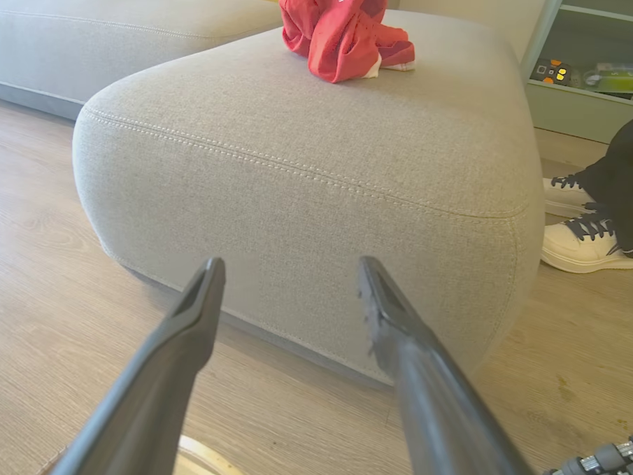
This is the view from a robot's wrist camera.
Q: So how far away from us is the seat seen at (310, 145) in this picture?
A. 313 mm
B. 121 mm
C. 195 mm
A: A
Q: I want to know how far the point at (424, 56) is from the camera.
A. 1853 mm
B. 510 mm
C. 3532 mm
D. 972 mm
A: B
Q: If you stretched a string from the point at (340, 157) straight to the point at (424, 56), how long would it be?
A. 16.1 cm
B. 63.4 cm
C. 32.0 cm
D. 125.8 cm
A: C
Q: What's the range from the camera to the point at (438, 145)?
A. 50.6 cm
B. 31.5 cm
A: B
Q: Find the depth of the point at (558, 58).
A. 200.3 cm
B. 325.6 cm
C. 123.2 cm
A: C
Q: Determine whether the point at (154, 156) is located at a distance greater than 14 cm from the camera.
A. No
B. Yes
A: B
